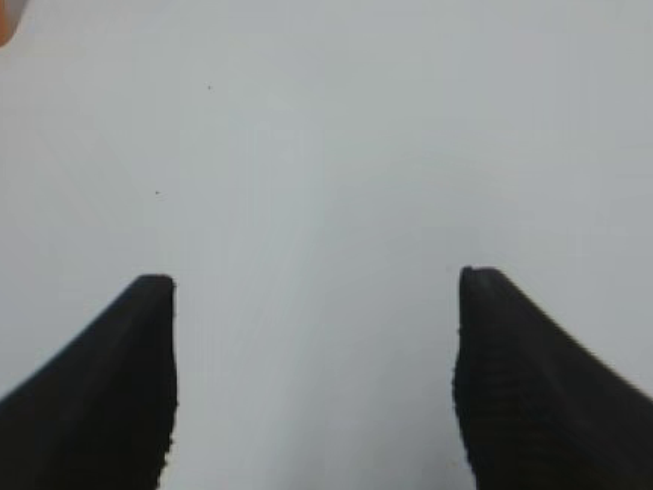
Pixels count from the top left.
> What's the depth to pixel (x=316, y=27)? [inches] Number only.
18.6
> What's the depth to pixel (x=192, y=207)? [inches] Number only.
15.7
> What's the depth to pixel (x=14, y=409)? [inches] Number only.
3.3
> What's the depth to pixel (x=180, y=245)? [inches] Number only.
15.2
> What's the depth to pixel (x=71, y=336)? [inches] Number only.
14.2
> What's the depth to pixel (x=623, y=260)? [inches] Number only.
15.4
